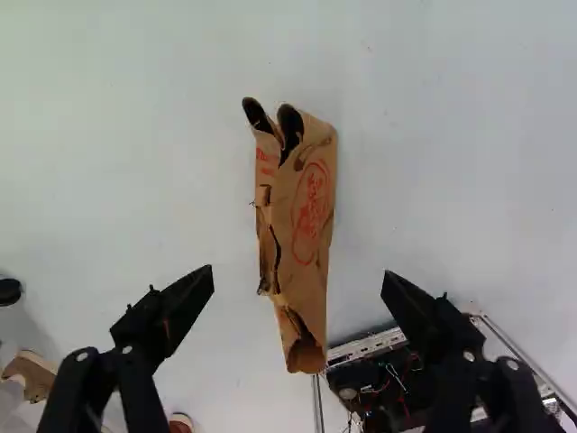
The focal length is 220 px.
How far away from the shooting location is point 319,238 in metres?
0.471

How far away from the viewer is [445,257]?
2.122ft

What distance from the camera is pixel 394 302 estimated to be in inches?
6.28

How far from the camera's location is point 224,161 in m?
0.532

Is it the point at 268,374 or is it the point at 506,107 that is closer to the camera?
the point at 506,107

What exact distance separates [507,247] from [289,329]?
2.427 feet

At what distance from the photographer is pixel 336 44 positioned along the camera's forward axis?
1.463ft

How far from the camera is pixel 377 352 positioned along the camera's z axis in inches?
26.57

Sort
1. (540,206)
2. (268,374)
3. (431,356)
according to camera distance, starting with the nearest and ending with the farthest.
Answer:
(431,356) < (540,206) < (268,374)

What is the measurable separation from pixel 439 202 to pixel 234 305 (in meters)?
0.684

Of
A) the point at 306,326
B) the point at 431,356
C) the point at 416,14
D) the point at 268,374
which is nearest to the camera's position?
the point at 431,356

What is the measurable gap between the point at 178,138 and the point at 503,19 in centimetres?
76.1

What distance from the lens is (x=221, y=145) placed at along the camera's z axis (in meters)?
0.517

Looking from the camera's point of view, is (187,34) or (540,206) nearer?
(187,34)

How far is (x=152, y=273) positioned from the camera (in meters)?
0.654

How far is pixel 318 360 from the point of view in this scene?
1.021 ft

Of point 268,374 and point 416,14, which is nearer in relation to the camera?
point 416,14

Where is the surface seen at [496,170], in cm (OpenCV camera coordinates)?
(52.1, -14.3, 55.1)

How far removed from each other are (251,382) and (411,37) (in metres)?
1.175

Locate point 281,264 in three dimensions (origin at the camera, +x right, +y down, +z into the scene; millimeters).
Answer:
(-18, 48, 262)

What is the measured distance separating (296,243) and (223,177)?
32.4cm

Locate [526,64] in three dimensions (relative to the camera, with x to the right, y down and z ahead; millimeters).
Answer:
(522, -365, 460)

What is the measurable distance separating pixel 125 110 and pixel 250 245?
0.432 m
